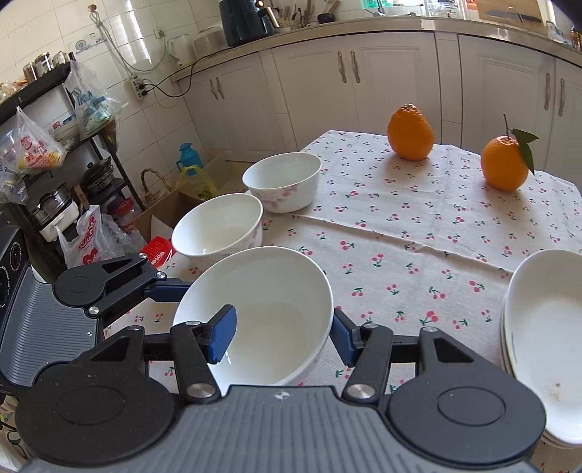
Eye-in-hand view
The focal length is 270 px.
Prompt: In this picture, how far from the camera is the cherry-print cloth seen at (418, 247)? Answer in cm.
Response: The camera is 26.5 cm from the cherry-print cloth seen at (418, 247).

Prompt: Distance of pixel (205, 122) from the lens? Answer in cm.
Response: Depth: 166.0 cm.

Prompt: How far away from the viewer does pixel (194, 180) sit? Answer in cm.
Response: About 129.9 cm from the camera.

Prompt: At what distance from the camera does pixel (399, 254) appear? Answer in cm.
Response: Roughly 27.0 cm from the viewpoint.

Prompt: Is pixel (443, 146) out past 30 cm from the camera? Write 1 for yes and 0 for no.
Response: 1

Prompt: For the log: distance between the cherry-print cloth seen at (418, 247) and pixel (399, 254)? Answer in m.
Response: Estimated: 0.023 m.

